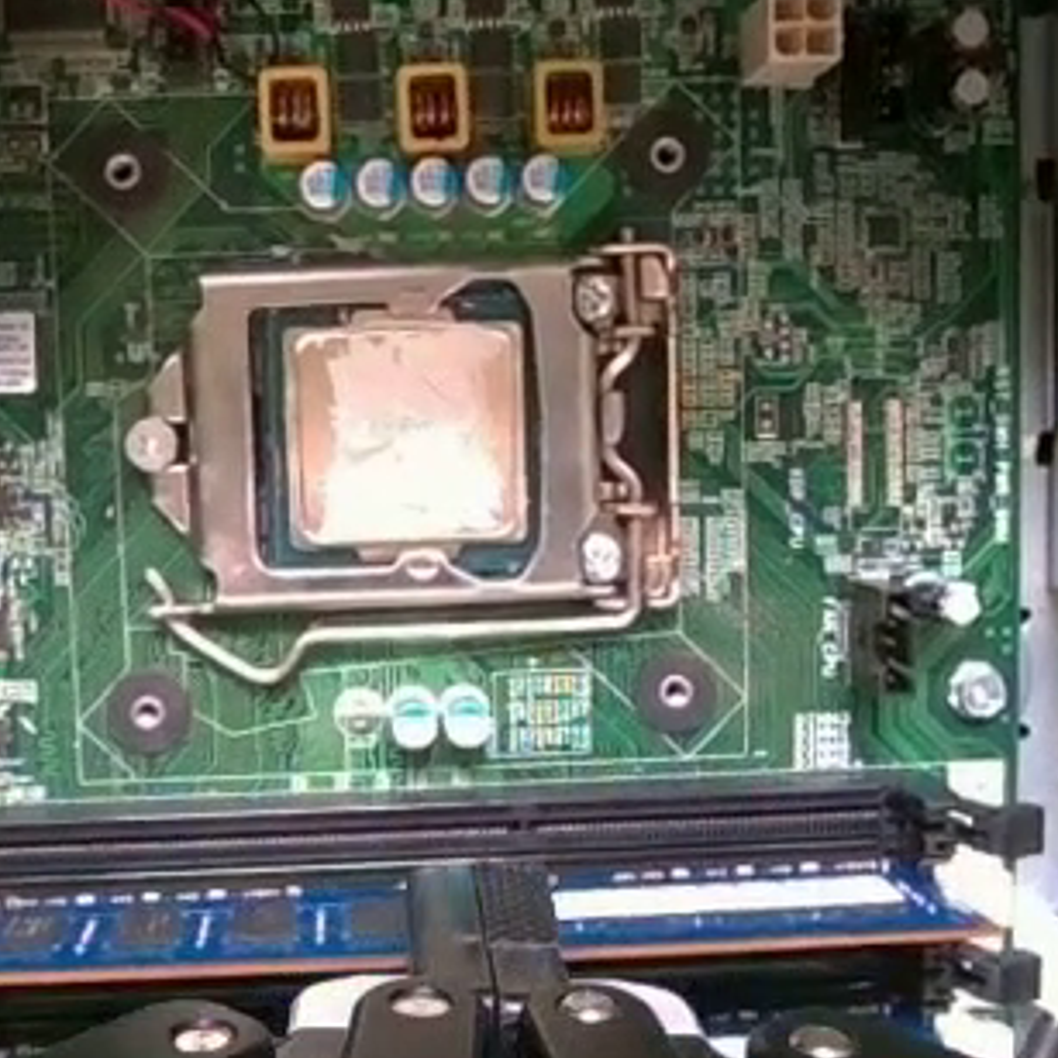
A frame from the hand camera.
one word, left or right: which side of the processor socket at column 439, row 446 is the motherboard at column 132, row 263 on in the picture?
left

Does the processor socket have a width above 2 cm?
yes

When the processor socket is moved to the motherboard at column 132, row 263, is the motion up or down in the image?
up

